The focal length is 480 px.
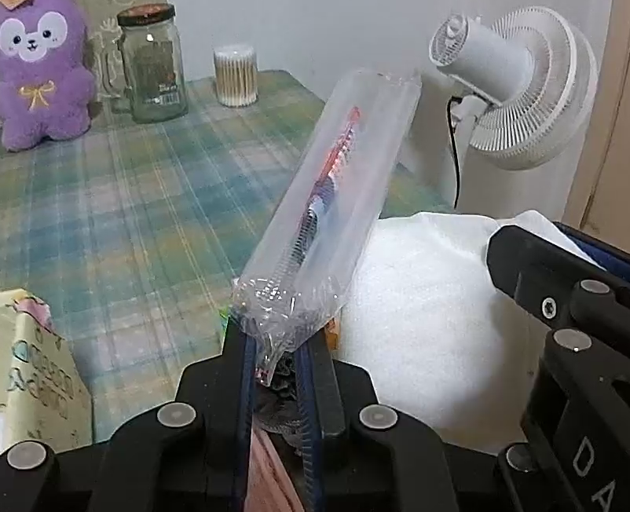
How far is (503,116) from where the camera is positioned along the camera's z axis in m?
0.733

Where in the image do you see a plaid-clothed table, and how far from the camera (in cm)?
(139, 213), 42.3 cm

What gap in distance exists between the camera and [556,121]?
65.0 cm

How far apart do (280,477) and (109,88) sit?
58.1 cm

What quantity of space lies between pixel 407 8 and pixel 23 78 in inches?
24.98

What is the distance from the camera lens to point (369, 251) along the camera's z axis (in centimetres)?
14.5

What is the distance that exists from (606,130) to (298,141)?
3.278 feet

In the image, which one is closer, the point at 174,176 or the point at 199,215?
the point at 199,215

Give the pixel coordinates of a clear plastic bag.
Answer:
(327,198)

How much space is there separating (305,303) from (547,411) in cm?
6.1

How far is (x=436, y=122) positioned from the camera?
94.7 cm

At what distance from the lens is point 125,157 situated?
0.506 metres

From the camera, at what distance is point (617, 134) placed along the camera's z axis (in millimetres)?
1064

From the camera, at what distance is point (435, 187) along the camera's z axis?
1047mm

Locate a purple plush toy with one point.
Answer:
(41,72)

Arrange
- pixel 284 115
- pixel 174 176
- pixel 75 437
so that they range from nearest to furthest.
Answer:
pixel 75 437, pixel 174 176, pixel 284 115

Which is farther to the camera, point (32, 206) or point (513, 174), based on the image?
point (513, 174)

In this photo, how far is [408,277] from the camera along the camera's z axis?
0.138 meters

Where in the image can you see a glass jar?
[155,76]

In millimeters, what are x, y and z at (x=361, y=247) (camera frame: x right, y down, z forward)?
(12, -2, 125)

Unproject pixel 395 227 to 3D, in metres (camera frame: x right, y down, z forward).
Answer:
(0.025, -0.009, 0.151)
